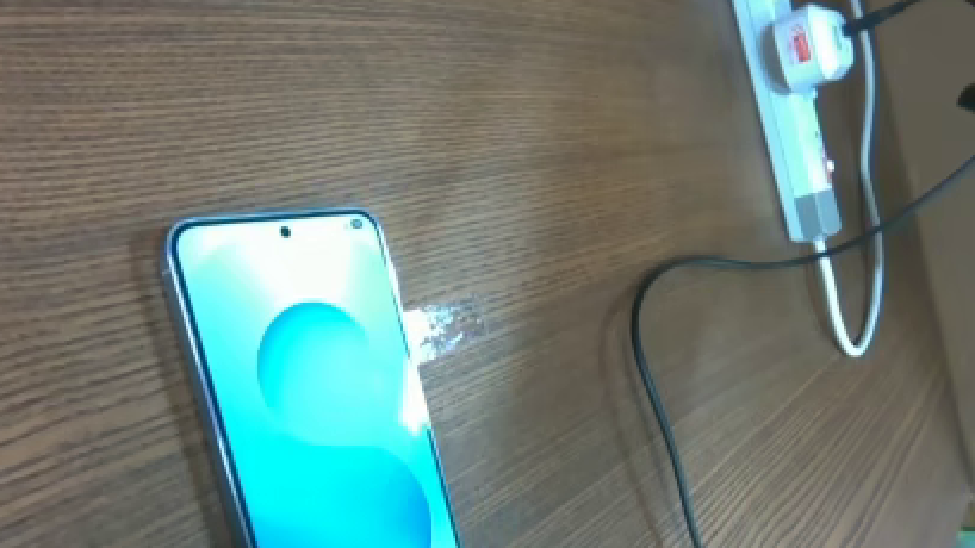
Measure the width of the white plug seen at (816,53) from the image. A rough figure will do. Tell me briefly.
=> Best guess: 0.05 metres.
